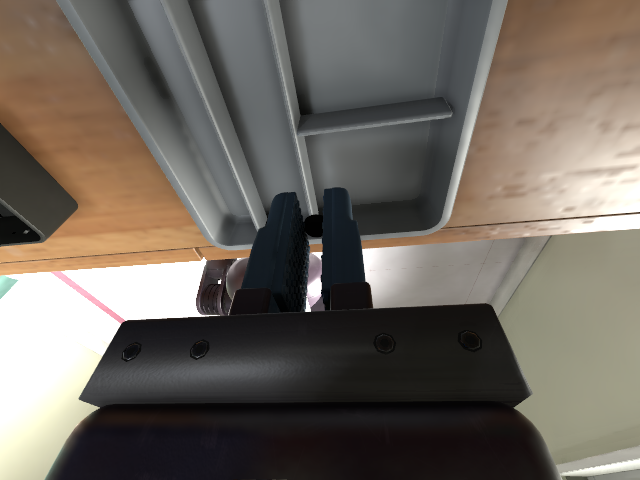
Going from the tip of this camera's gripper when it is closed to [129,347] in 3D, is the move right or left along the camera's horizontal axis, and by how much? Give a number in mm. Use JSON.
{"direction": "left", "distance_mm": 45}

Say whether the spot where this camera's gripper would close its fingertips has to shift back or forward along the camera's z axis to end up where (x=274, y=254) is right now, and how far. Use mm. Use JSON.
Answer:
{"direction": "back", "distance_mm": 39}

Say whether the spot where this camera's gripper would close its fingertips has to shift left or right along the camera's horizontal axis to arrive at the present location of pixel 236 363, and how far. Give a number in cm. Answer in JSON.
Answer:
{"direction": "left", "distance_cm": 1.7}

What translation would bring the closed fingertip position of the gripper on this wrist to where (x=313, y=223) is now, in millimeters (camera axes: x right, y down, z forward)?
(-1, 1, -5)

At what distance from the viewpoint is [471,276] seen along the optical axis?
154.7 centimetres

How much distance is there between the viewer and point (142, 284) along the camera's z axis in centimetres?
169.0

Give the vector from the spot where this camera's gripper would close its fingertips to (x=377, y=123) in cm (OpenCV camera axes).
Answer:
(2.9, -4.7, -0.1)

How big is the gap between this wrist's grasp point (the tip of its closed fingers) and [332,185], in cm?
5.5

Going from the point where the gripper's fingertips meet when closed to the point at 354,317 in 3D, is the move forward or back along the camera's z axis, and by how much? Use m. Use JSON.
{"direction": "back", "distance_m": 0.066}

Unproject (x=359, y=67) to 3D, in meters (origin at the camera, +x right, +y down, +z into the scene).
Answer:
(0.019, -0.082, 0.130)

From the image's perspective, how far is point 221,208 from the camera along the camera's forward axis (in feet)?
0.628

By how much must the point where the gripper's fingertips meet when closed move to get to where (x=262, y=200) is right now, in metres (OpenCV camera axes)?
(-0.038, -0.018, 0.057)

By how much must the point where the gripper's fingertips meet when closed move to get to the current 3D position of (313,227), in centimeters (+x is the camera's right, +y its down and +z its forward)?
(-0.1, 0.3, -0.3)

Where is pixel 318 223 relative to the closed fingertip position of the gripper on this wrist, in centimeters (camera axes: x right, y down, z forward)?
(0.1, 0.1, -0.5)

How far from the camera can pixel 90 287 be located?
172.9 centimetres

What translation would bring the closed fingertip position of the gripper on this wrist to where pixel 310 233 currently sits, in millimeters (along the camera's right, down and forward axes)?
(-3, 6, -1)

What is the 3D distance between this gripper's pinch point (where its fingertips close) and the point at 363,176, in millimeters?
60
